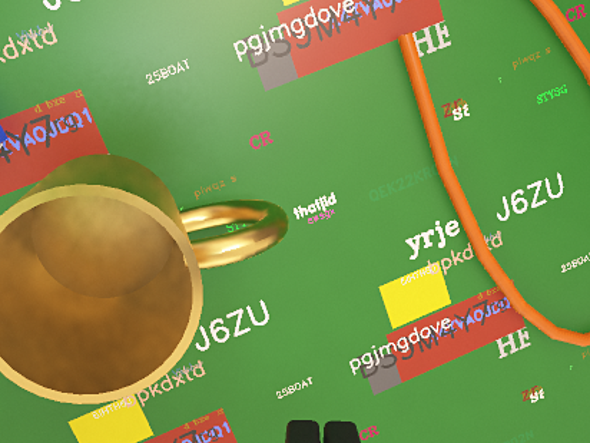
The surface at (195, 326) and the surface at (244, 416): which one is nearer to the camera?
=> surface at (195, 326)
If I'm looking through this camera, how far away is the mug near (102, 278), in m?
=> 0.269
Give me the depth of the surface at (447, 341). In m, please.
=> 0.321
